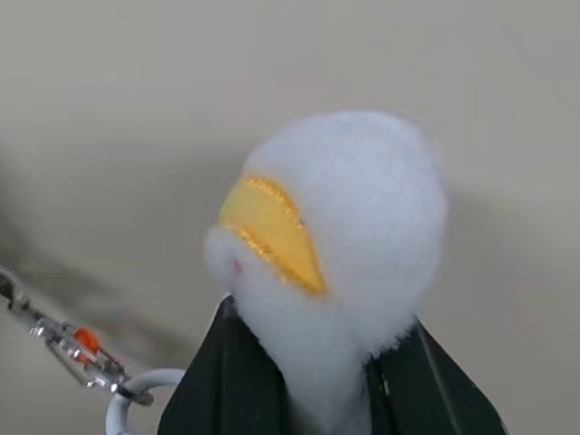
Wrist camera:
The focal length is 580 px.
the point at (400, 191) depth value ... 6.9 centimeters
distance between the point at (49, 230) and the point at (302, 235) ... 7.9 centimeters
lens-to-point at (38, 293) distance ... 11.7 centimeters
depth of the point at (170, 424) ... 6.0 centimeters
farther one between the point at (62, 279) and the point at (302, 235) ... The point at (62, 279)
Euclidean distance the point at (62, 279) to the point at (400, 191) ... 8.0 centimeters
